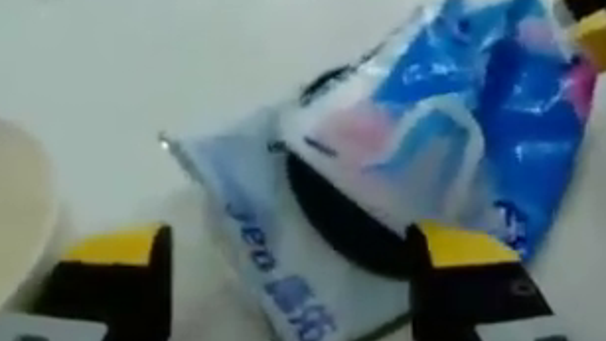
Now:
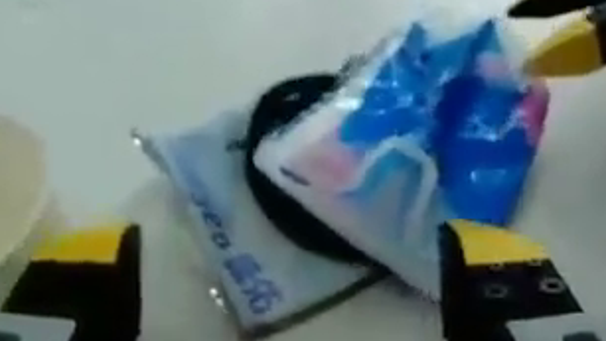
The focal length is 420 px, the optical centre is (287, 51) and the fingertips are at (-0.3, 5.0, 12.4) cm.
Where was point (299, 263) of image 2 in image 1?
[352, 283]
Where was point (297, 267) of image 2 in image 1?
[351, 288]
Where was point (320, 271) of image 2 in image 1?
[378, 292]
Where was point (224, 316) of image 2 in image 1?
out of view
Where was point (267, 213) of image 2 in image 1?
[315, 225]
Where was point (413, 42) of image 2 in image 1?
[450, 10]
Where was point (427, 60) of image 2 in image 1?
[466, 27]
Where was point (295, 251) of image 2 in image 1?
[347, 268]
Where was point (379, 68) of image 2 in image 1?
[414, 35]
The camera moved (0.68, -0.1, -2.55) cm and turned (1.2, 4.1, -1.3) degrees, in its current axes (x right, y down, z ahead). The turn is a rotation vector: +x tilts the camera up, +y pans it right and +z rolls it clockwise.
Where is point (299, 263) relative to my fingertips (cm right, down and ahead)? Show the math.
Same point in image 1: (352, 283)
Lens distortion: too large to triangulate
Depth ≈ 15.7 cm
Right of the camera ≈ 0.5 cm
Down from the camera ≈ 8.7 cm
From the fingertips = (right, down, depth) - fingertips = (0.5, 8.7, 15.7) - (-0.3, 5.0, 12.4) = (0.8, 3.7, 3.3) cm
Between the fingers? no
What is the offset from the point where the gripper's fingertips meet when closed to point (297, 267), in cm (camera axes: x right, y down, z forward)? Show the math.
Same point in image 1: (351, 288)
Lens distortion: too large to triangulate
Depth ≈ 15.6 cm
Right of the camera ≈ 0.4 cm
Down from the camera ≈ 8.8 cm
From the fingertips = (right, down, depth) - fingertips = (0.4, 8.8, 15.6) - (-0.3, 5.0, 12.4) = (0.7, 3.8, 3.2) cm
Between the fingers? no
